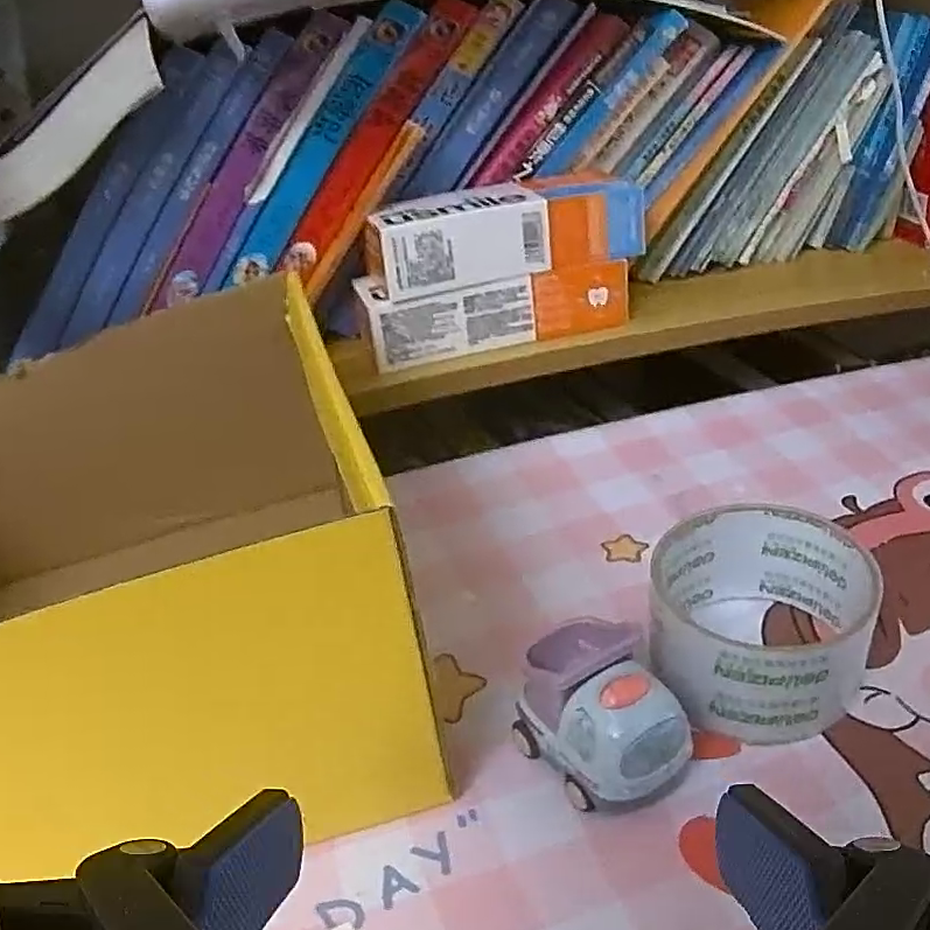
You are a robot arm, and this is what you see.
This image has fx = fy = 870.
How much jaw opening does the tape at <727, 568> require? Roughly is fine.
Close to 7 cm.
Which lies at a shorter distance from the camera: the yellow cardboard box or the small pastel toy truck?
I'd say the yellow cardboard box.
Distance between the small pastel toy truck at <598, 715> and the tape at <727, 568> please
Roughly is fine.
That's roughly 11 cm.
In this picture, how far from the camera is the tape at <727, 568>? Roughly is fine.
Close to 34 cm.
